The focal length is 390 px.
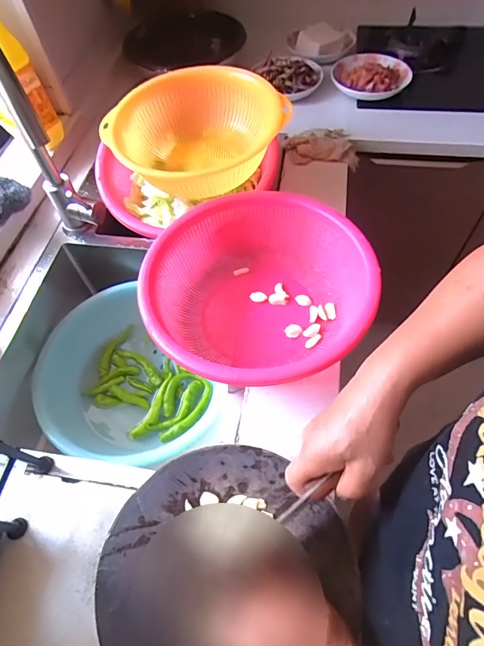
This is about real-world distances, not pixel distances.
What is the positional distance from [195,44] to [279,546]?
3.956ft

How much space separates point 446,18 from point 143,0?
789 millimetres

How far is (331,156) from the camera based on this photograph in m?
0.79

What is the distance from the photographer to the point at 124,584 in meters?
0.40

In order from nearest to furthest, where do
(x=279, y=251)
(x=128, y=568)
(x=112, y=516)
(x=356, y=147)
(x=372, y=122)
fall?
1. (x=128, y=568)
2. (x=112, y=516)
3. (x=279, y=251)
4. (x=356, y=147)
5. (x=372, y=122)

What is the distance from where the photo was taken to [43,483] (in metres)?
0.50

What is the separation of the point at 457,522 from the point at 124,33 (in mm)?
1253

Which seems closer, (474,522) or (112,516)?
(474,522)

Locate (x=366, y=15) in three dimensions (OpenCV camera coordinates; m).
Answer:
(0.403, -0.993, 1.263)

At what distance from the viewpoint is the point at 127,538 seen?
1.373ft

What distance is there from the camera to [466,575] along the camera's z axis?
21.6cm

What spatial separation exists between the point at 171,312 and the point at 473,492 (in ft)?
1.47

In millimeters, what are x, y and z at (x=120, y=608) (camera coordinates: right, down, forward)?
(-120, 283, 388)

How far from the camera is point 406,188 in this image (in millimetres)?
940

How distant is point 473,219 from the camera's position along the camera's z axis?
948 millimetres

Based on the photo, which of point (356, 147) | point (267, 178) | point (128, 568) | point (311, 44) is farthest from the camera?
point (311, 44)

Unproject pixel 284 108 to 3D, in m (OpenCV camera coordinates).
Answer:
(0.068, -0.342, 0.623)

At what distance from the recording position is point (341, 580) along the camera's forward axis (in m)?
0.39

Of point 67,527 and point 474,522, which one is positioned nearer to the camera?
point 474,522

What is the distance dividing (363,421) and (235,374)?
0.17 m

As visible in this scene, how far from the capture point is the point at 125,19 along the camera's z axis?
39.65 inches

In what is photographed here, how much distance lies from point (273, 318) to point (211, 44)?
35.41 inches

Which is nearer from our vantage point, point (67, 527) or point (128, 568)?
point (128, 568)
